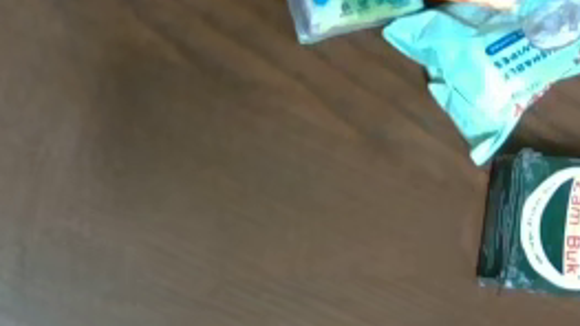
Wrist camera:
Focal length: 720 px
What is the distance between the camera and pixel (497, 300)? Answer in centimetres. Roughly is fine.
Roughly 37 centimetres.

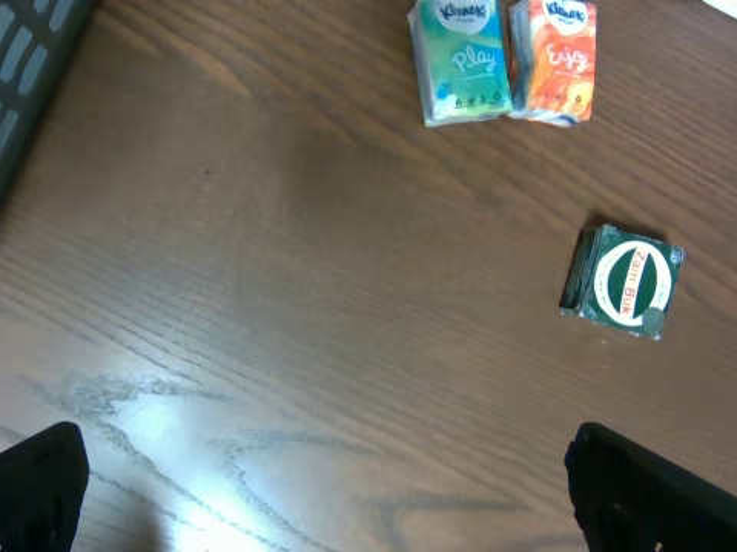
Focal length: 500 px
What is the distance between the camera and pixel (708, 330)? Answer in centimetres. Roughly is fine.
Roughly 38 centimetres.

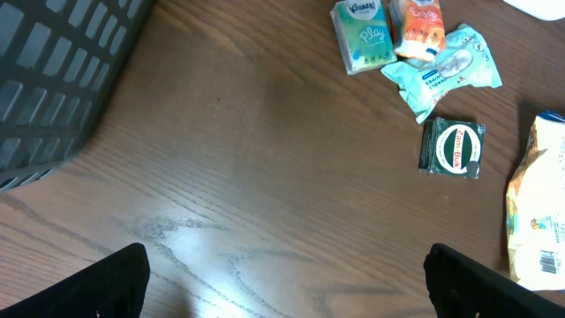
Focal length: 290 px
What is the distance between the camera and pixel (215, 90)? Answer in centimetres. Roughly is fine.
Roughly 31 centimetres.

